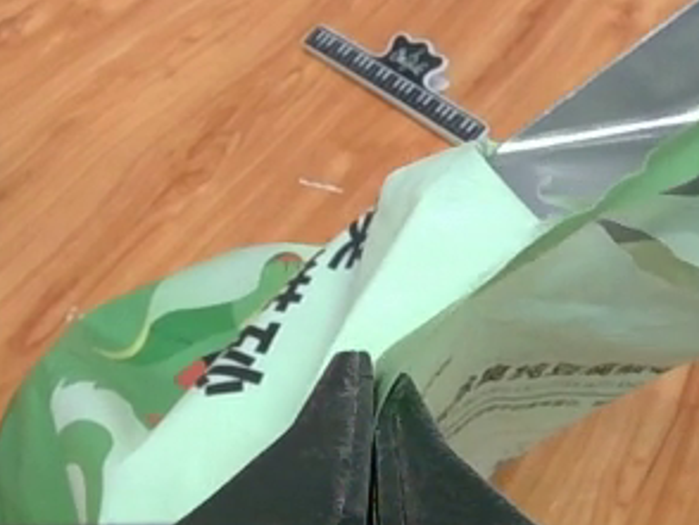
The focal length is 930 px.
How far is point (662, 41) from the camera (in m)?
0.271
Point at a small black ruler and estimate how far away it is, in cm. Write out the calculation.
Position in the image: (398, 77)
Opposite edges: (385, 101), (424, 41)
Size in the image = sqrt((424 - 385)**2 + (101 - 41)**2) = 72 px
True size ~ 4.7 cm
Depth = focal length * true size / size in the image = 930 * 4.7 / 72 = 60.7 cm
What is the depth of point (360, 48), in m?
0.605
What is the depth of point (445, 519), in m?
0.085
